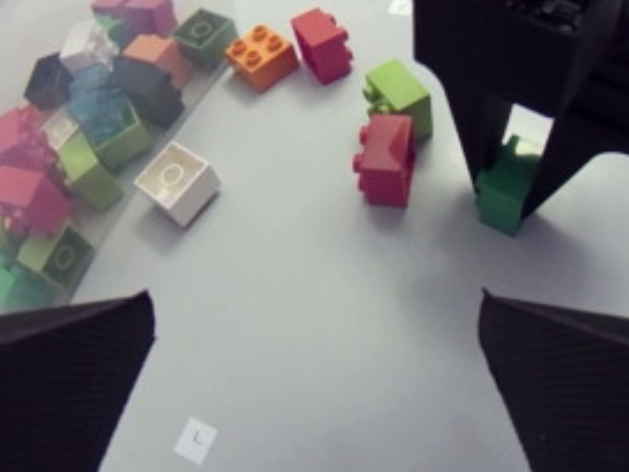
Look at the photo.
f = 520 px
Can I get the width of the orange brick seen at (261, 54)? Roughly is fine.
~34 mm.

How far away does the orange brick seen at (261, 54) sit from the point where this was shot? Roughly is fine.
~303 mm.

